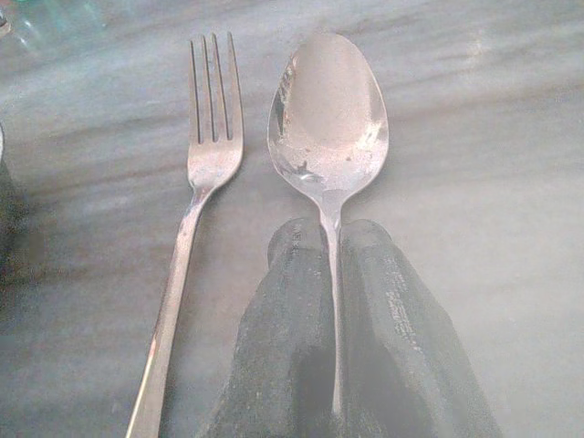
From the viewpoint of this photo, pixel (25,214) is six inches away.
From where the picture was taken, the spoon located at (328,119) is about five inches away.
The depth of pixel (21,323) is five inches.
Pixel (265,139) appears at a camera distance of six inches.
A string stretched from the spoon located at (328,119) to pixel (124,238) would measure three inches.
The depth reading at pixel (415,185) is five inches.
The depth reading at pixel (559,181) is four inches.
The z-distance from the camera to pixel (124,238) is five inches.
